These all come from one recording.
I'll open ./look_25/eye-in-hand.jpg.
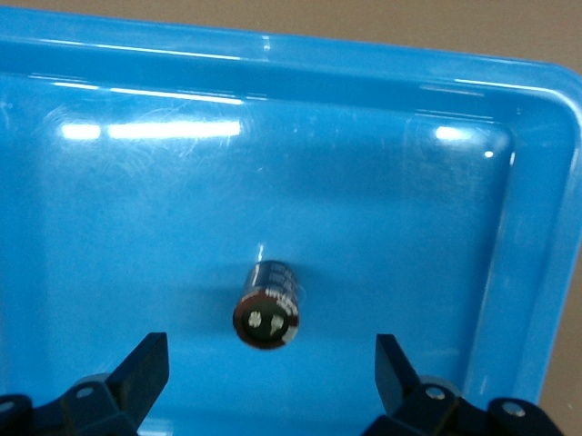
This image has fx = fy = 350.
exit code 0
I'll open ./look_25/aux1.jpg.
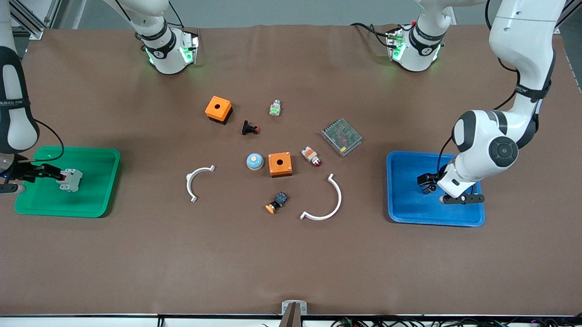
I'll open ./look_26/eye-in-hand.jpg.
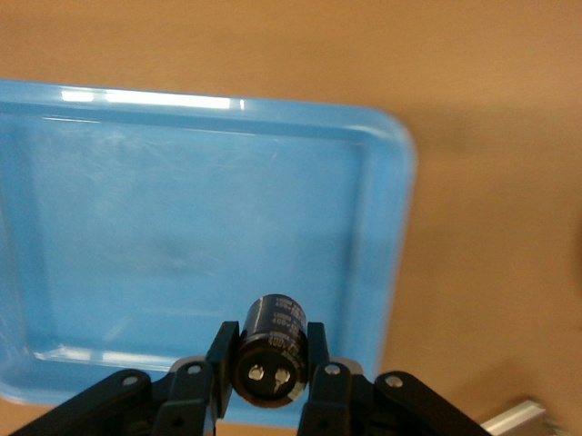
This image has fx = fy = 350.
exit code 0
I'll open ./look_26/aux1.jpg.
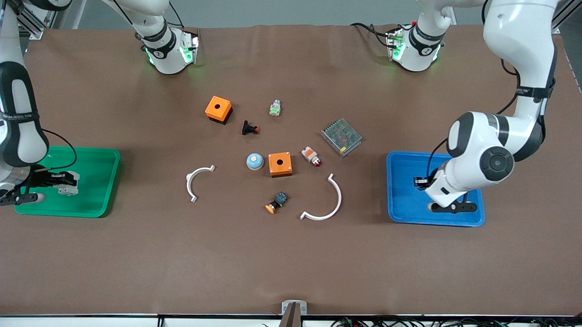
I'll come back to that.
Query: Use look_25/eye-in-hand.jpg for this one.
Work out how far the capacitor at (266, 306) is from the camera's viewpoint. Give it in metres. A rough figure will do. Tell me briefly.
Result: It's about 0.16 m away.
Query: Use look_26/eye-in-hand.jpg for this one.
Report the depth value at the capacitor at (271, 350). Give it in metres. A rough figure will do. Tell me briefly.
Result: I'd say 0.13 m.
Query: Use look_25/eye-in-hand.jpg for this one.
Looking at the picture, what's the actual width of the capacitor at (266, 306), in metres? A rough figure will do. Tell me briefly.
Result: It's about 0.03 m across.
